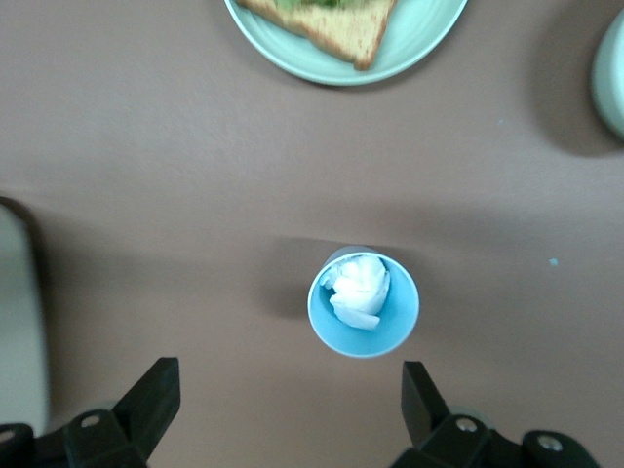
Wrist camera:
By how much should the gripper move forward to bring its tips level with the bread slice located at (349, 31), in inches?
5.5 in
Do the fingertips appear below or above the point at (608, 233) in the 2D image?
below
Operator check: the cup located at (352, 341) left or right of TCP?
right
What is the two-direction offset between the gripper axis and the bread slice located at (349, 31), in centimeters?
3.6 cm right and 20.8 cm up
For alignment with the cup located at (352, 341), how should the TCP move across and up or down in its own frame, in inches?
1.5 in right and 1.1 in down
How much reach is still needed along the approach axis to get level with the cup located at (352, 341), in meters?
0.122 m
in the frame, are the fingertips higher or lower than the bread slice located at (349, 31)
lower
